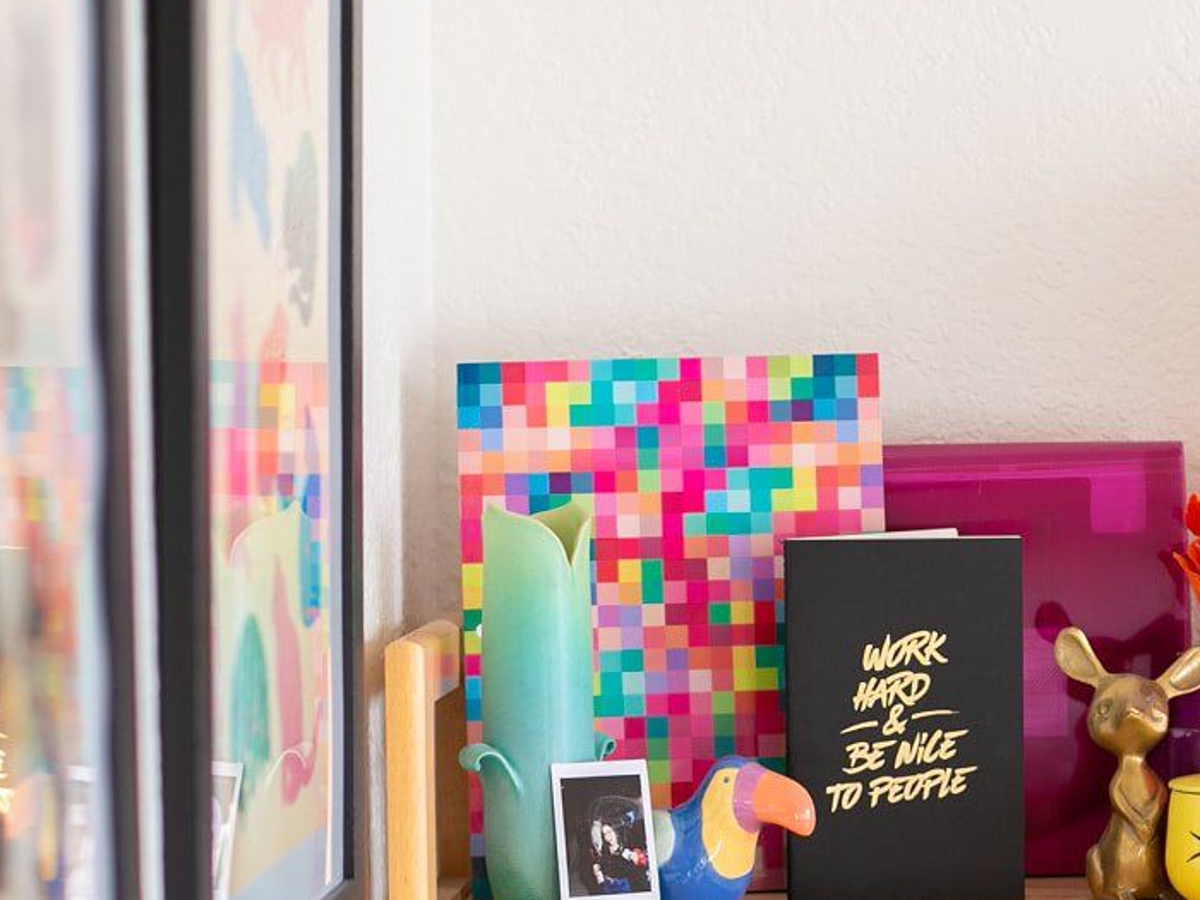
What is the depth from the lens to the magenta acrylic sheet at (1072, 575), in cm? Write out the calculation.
Opposite edges: (1037, 442), (1037, 876)
Real size across the view ≈ 27.3 cm
Size in the image = 876 - 442 = 434 px
Focal length ≈ 2080 px
Distance = focal length × real size / size in the image = 2080 × 27.3 / 434 = 130.8 cm
